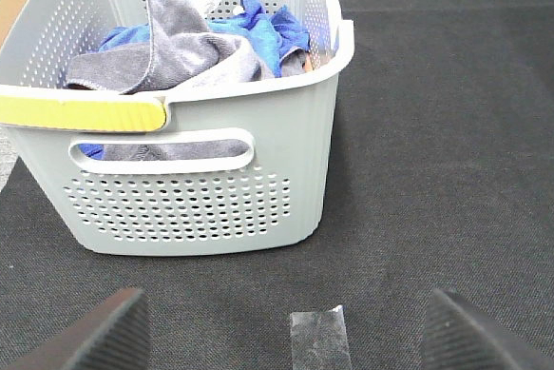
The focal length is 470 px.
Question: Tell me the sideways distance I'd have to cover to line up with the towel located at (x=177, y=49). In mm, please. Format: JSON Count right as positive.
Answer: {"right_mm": -97}

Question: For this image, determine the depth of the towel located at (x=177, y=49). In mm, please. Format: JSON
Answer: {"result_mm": 433}

